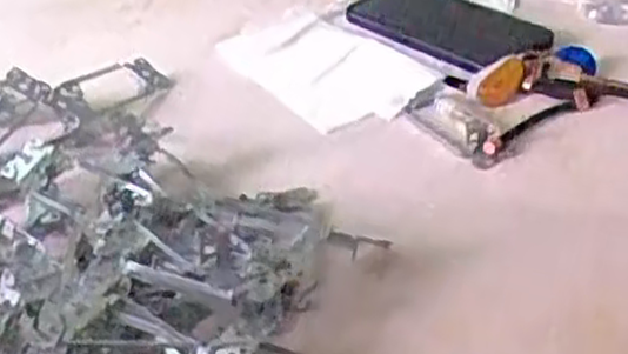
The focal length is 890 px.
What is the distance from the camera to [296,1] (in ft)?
2.428

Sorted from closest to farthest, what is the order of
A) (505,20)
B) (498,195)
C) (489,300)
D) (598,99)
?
(489,300) → (498,195) → (598,99) → (505,20)

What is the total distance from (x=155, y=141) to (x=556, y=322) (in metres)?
0.278

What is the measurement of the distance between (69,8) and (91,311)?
0.445 metres

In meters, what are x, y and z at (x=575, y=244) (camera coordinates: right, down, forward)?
(0.150, 0.039, 0.509)

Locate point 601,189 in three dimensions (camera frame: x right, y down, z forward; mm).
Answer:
(173, 8, 532)

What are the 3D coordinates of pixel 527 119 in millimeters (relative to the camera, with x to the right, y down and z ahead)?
(141, -38, 585)

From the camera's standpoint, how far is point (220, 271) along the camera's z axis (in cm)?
44.7

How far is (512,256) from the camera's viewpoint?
502 millimetres

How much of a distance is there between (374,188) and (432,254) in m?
0.069

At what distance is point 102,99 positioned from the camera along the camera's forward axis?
2.275 feet

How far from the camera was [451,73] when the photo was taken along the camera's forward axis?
64.9 cm

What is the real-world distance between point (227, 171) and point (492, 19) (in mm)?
249

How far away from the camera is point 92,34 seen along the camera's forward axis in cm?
77.6

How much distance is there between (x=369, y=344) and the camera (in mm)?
455

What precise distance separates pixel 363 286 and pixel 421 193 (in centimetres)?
9.3

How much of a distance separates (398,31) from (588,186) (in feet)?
0.783

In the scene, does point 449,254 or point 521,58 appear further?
point 521,58

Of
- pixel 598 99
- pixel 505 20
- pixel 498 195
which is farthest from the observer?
pixel 505 20

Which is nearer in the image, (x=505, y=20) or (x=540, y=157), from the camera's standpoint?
(x=540, y=157)

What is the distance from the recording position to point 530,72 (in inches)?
24.40

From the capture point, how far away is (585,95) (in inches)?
23.35

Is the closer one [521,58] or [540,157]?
[540,157]
